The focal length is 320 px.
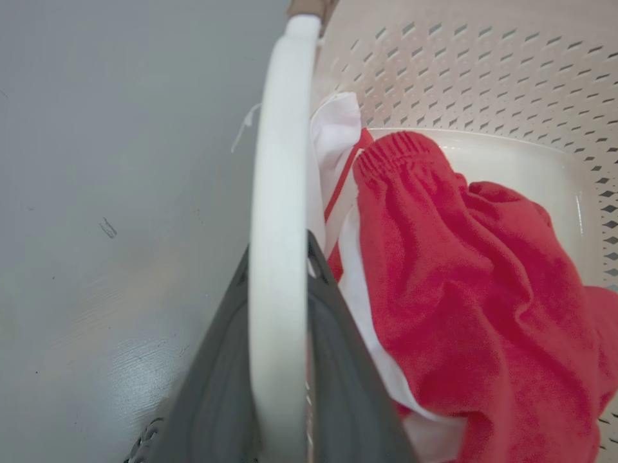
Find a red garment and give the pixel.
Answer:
[472,289]

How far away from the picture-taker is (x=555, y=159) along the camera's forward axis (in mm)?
288

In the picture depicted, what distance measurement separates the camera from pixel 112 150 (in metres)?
0.342

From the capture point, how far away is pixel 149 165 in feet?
1.138

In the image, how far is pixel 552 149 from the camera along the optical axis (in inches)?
11.17
